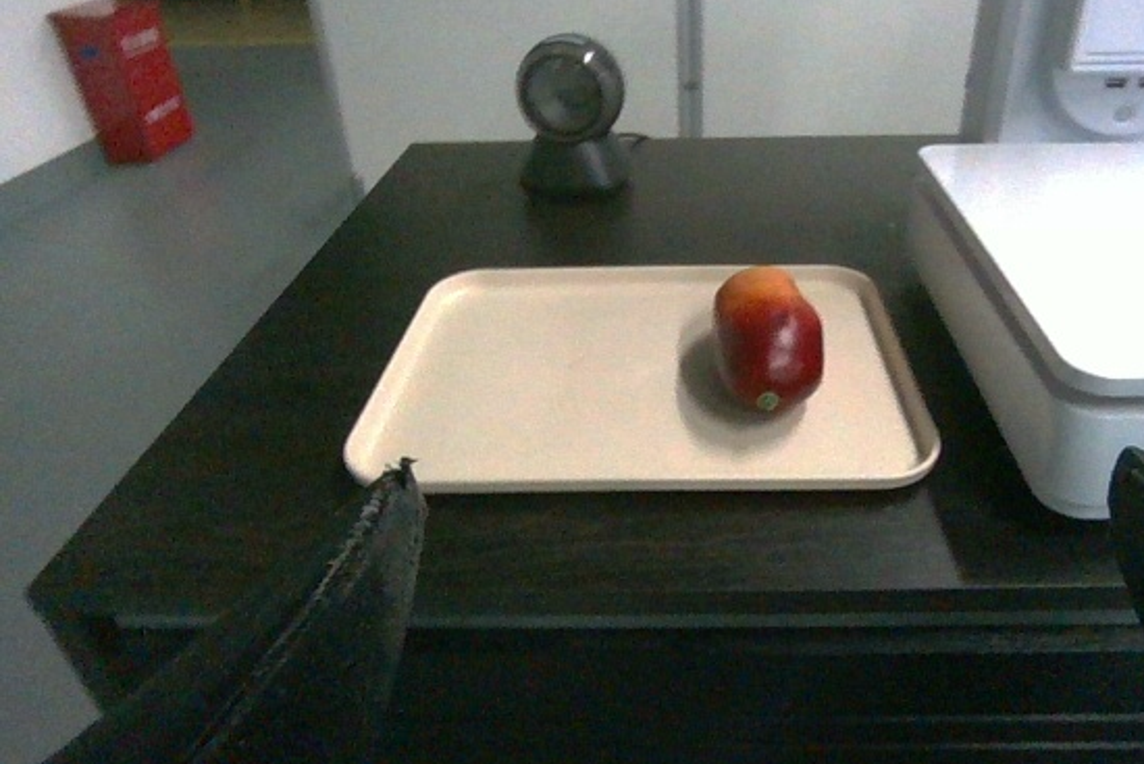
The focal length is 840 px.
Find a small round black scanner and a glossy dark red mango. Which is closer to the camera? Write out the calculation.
Small round black scanner: at (573, 109), depth ≈ 71.4 cm
Glossy dark red mango: at (768, 344), depth ≈ 43.2 cm
Compare the depths: 43.2 < 71.4
Answer: glossy dark red mango
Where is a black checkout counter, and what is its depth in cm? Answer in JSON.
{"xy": [625, 525], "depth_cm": 39.6}
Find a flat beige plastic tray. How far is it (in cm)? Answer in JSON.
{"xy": [541, 402], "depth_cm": 47.5}
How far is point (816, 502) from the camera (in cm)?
40.4
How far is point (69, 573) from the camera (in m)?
0.374
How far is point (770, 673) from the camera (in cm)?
36.6
